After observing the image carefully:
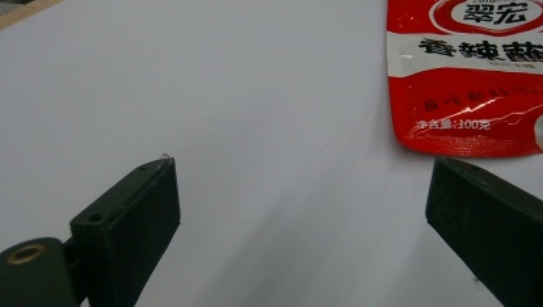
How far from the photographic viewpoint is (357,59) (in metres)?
0.219

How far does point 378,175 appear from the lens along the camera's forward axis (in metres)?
0.163

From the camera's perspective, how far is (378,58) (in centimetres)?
21.8

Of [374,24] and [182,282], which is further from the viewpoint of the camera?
[374,24]

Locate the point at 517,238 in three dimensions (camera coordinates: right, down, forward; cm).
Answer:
(5.6, 1.9, 6.5)

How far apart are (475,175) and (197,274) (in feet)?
0.407

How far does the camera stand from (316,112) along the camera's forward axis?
19.3cm

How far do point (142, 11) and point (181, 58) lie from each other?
98 mm

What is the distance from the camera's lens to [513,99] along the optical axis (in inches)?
6.15

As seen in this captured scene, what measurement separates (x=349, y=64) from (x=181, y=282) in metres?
0.184

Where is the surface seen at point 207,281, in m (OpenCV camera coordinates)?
(-0.031, 0.062, 0.138)

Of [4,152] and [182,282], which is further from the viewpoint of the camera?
[4,152]

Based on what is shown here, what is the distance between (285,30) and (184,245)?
0.635ft

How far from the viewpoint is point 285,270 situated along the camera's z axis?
138mm

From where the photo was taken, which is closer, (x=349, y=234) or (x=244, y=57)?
(x=349, y=234)

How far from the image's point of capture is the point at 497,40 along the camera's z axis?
0.207 meters

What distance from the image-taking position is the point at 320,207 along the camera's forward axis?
154mm
